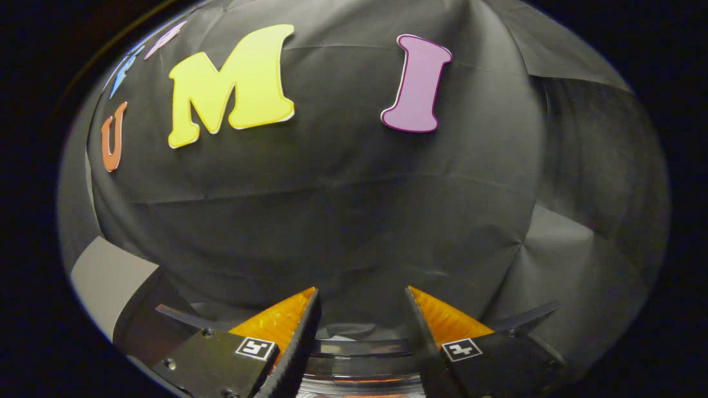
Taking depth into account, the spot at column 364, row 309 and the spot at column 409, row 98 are 83.7cm apart.
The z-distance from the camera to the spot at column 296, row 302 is 11.6cm.
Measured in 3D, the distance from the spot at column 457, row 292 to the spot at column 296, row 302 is 64.9cm.
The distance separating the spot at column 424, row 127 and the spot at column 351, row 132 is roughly 17.2cm.
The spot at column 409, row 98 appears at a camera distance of 39.5cm.
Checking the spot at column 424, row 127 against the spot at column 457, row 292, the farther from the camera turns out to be the spot at column 457, row 292.
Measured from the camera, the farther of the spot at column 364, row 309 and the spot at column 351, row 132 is the spot at column 364, row 309.
